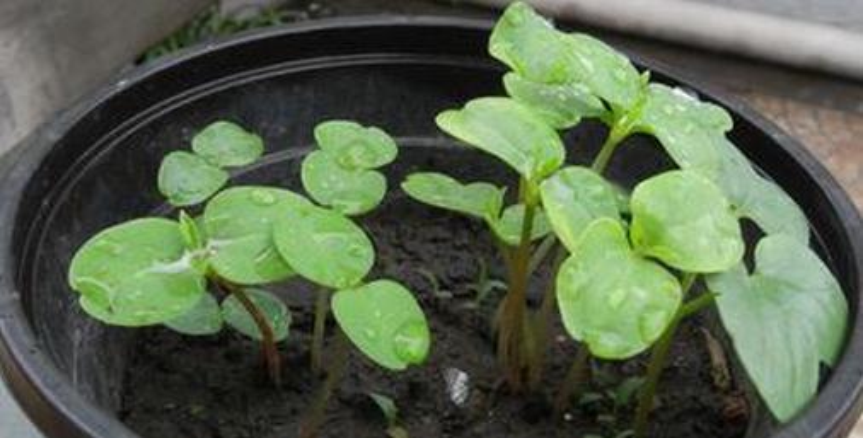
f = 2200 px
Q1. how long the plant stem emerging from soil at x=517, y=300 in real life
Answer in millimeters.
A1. It's 62 mm long.

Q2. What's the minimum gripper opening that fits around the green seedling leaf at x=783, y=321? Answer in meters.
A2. Probably around 0.033 m.

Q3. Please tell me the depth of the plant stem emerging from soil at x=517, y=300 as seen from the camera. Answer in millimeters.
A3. Close to 648 mm.

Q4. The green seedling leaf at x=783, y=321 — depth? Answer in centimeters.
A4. Depth: 58.7 cm.

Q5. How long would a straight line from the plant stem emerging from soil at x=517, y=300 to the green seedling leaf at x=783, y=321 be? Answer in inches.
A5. I get 3.6 in.

